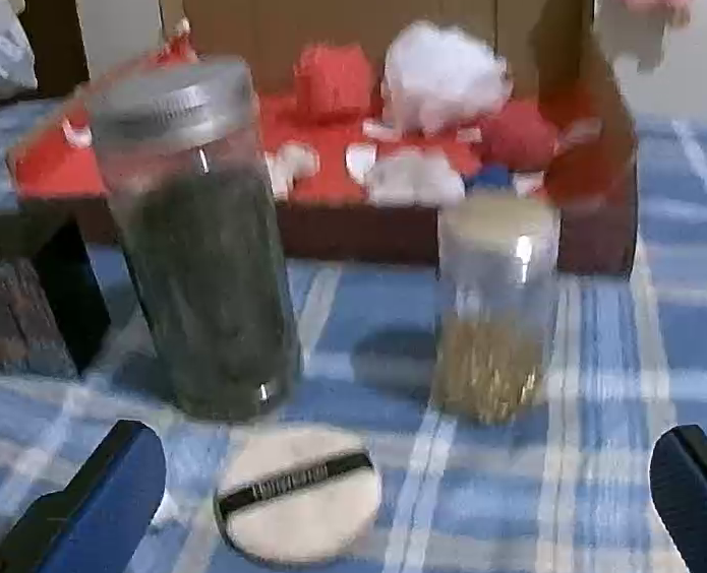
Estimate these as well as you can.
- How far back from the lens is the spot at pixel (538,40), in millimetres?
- 467 mm
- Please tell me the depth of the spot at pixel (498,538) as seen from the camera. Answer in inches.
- 7.3 in
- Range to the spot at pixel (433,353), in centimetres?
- 26.2 cm
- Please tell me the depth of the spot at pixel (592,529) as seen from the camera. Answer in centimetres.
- 18.2 cm
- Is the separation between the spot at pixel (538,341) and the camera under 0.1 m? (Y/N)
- N
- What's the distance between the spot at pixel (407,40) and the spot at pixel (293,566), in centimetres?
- 38.3 cm
